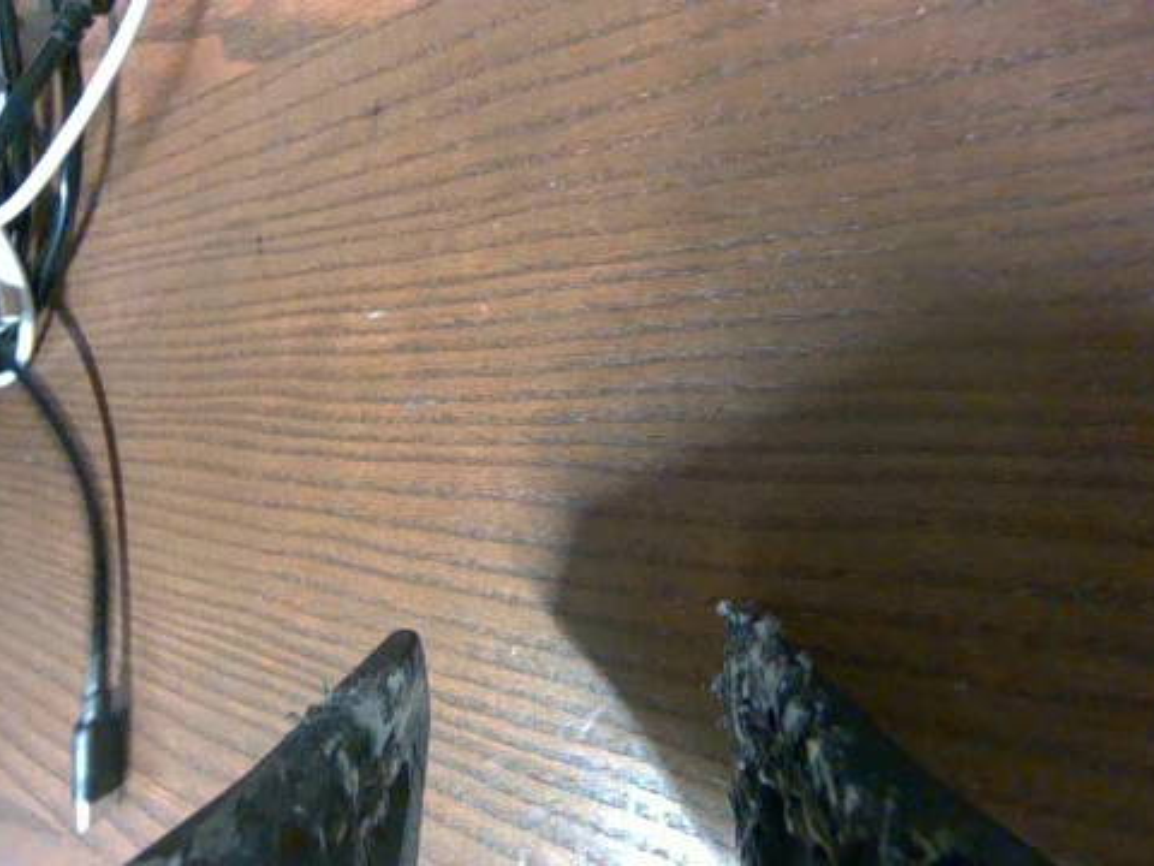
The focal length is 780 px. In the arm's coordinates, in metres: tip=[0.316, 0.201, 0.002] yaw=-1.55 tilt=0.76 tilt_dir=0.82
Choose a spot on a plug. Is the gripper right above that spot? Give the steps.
Plug: at (102, 722)
Where the gripper would land: (623, 689)
Gap right in the picture ≈ -0.145 m
Gap up in the picture ≈ -0.030 m
Picture right, in the arm's axes = (cos(yaw), sin(yaw)) = (cos(-1.55), sin(-1.55)) = (0.021, -1.000)
Picture up, in the arm's axes = (-sin(yaw), cos(yaw)) = (1.000, 0.021)
Move = gap right * picture right + gap up * picture up = -0.145 * (0.021, -1.000) + (-0.030) * (1.000, 0.021) = (-0.033, 0.144) m
Goal = tip + move = (0.316, 0.201) + (-0.033, 0.144) = (0.283, 0.345) m
Distance to move = sqrt((-0.033)^2 + 0.144^2) = 0.148 m
Lined up (within 0.02 m)? 0.148 >= 0.02, so no
